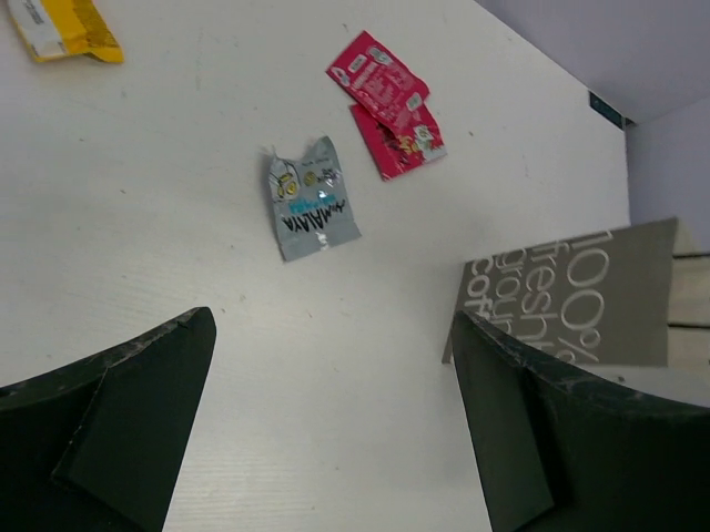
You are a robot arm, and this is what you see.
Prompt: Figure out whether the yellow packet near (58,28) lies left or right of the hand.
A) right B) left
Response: B

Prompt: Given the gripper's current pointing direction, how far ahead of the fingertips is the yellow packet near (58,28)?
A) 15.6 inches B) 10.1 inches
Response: B

